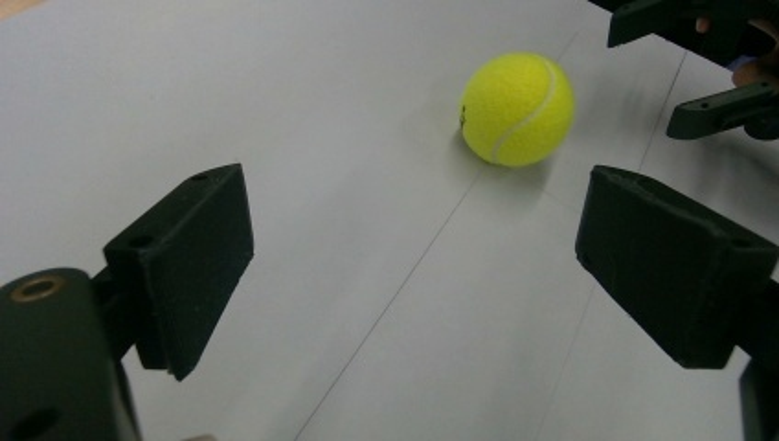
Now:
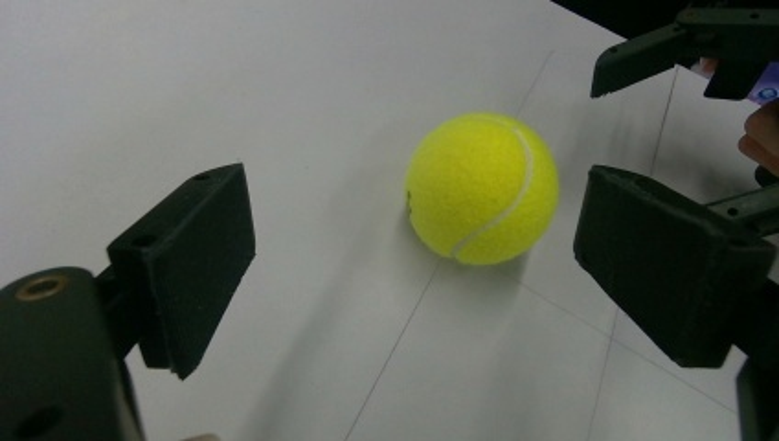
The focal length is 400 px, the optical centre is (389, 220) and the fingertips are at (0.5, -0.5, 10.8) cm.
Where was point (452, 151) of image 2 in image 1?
[498, 71]
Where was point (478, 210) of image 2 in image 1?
[514, 110]
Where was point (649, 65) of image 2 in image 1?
[655, 23]
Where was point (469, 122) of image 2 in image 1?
[510, 54]
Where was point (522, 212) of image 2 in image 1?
[546, 114]
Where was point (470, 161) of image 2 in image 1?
[510, 77]
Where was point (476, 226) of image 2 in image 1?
[512, 124]
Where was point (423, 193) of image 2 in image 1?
[475, 103]
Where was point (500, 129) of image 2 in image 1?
[533, 58]
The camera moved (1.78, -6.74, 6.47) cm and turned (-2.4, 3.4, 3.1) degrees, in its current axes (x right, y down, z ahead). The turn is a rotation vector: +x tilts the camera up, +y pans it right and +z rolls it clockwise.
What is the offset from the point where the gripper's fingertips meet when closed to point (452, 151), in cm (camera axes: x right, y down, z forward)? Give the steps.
Match in image 1: (498, 71)
Lens distortion: small
Without the rotation = (498, 71) rotated by (2.4, -3.4, -3.1) degrees = (466, 49)
Parallax in y = 49 − 151 = -102 px
Pixels from centre = 49 − 220 = -171 px
Depth = (focal length × move down − pixels from centre × move ahead) ÷ parallax = (400 × (-6.74) − (-171) × 6.47) ÷ (-102) = (-2696 − (-1106.37)) ÷ (-102) = -1589.63 ÷ (-102) = 15.6 cm
Right of the camera = (x − centre x) × depth ÷ focal length = (452 − 389) × 15.6 ÷ 400 = 2.5 cm
Down from the camera = (y − centre y) × depth ÷ focal length = (151 − 220) × 15.6 ÷ 400 = -2.7 cm
From the fingertips = (right, down, depth) − fingertips = (2.5, -2.7, 15.6) − (0.5, -0.5, 10.8) = (2.0, -2.2, 4.8) cm
Is that point where the fingertips would close? no
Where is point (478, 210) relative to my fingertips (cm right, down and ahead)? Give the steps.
Match in image 1: (514, 110)
Lens distortion: small
Without the rotation = (514, 110) rotated by (2.4, -3.4, -3.1) degrees = (483, 88)
Parallax in y = 88 − 210 = -122 px
Pixels from centre = 88 − 220 = -132 px
Depth = (focal length × move down − pixels from centre × move ahead) ÷ parallax = (400 × (-6.74) − (-132) × 6.47) ÷ (-122) = (-2696 − (-854.04)) ÷ (-122) = -1841.96 ÷ (-122) = 15.1 cm
Right of the camera = (x − centre x) × depth ÷ focal length = (478 − 389) × 15.1 ÷ 400 = 3.4 cm
Down from the camera = (y − centre y) × depth ÷ focal length = (210 − 220) × 15.1 ÷ 400 = -0.4 cm
From the fingertips = (right, down, depth) − fingertips = (3.4, -0.4, 15.1) − (0.5, -0.5, 10.8) = (2.9, 0.1, 4.3) cm
Is that point where the fingertips would close? no
